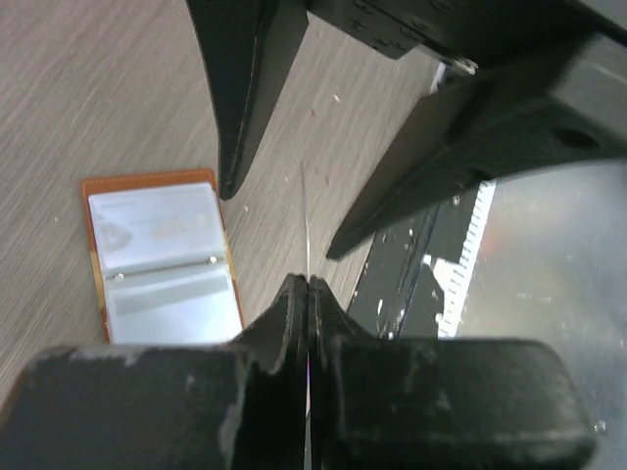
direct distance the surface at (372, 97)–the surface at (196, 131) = 19.9 centimeters
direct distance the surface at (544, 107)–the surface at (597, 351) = 57.1 centimeters
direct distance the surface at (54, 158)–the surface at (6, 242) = 7.0 centimeters
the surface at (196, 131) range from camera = 33.9 centimeters
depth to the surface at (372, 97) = 42.4 centimeters
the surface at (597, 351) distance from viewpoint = 49.8 centimeters
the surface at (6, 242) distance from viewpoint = 27.1 centimeters
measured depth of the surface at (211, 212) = 32.0 centimeters
